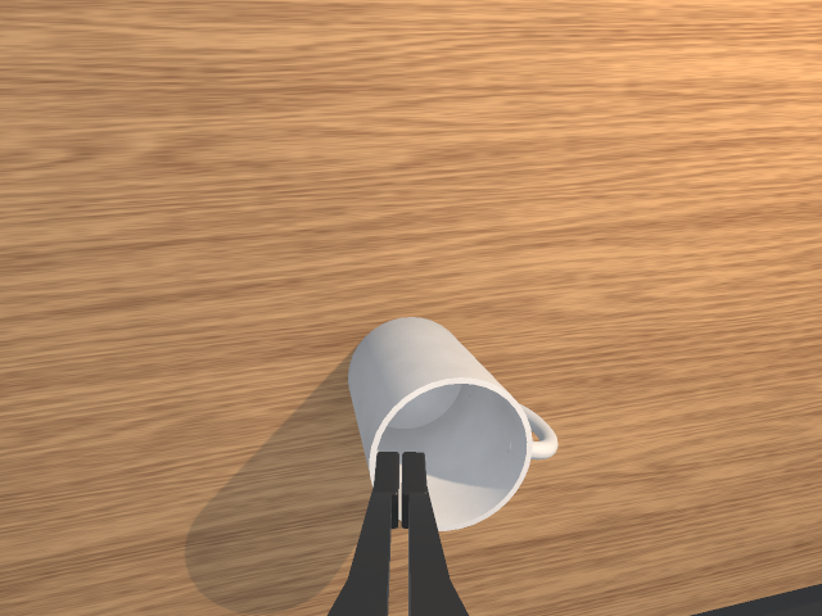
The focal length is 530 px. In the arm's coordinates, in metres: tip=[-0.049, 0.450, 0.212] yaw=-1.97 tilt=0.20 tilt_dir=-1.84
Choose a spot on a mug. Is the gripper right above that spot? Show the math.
Mug: pixel (443, 419)
Spot straight below the gripper: (346, 313)
Offset right in the image ≈ 0.065 m
Offset up in the image ≈ -0.075 m
Image right, in the arm's axes = (cos(yaw), sin(yaw)) = (cos(-1.97), sin(-1.97)) = (-0.389, -0.921)
Image up, in the arm's axes = (-sin(yaw), cos(yaw)) = (0.921, -0.389)
Move = offset right · image right + offset up · image up = 0.065 · (-0.389, -0.921) + (-0.075) · (0.921, -0.389) = (-0.094, -0.031) m
Target = tip + move = (-0.049, 0.450) + (-0.094, -0.031) = (-0.143, 0.419) m
Distance to move = √((-0.094)² + (-0.031)²) = 0.099 m
Lined up (within 0.02 m)? 0.099 ≥ 0.02, so no
